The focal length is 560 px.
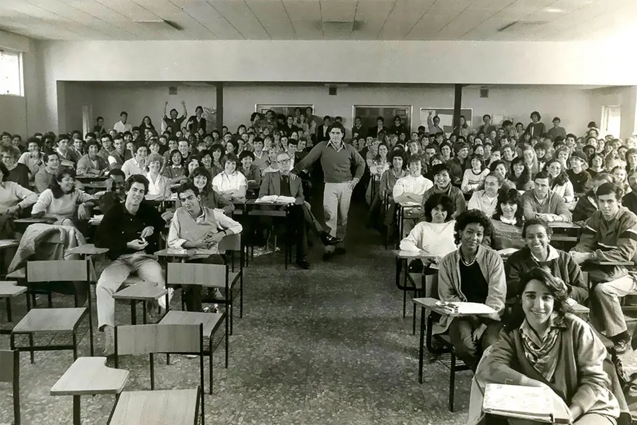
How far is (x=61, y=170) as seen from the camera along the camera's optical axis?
19.9 feet

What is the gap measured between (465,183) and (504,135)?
5404 millimetres

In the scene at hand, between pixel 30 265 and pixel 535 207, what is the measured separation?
184 inches

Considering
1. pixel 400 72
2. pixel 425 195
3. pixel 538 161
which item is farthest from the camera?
pixel 400 72

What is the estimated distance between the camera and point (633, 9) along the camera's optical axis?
750cm

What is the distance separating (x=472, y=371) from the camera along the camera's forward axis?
3559mm

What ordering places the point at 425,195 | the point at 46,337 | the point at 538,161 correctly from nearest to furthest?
the point at 46,337
the point at 425,195
the point at 538,161

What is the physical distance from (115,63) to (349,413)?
32.2 ft

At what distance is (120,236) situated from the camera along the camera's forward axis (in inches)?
176

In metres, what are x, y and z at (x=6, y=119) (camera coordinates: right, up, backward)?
(-5.82, 1.73, -10.52)

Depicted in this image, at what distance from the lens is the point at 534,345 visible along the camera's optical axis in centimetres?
246

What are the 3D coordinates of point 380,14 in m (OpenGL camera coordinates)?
(0.91, 2.89, -8.23)

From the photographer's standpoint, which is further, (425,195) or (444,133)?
(444,133)

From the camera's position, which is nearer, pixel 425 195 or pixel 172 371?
pixel 172 371

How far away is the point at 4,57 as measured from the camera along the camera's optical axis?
415 inches

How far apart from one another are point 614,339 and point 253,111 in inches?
458

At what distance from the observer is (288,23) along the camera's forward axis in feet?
29.7

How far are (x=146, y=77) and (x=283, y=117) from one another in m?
3.88

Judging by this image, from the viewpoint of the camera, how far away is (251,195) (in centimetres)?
775

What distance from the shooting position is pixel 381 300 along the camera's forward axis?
204 inches

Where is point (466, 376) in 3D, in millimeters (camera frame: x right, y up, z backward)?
(951, -1049, -3617)

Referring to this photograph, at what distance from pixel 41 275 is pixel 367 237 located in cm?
508

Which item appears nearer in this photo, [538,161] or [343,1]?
[343,1]
